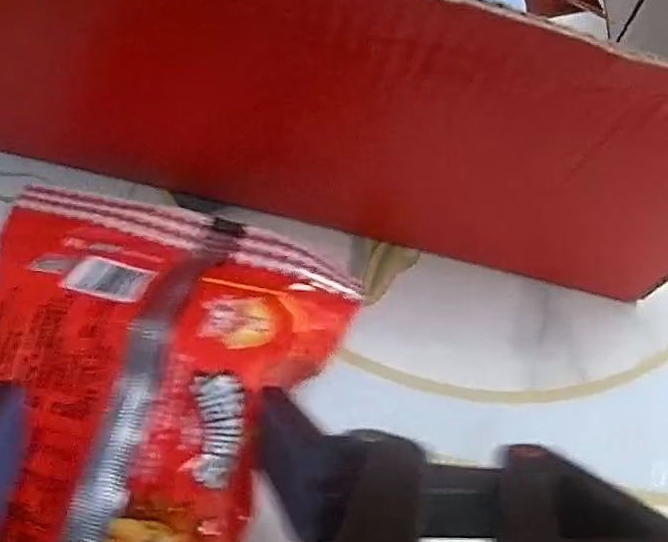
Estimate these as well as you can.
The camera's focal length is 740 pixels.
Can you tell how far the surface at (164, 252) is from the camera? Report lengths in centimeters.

16.9 centimeters

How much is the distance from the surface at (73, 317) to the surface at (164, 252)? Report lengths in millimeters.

30 millimeters

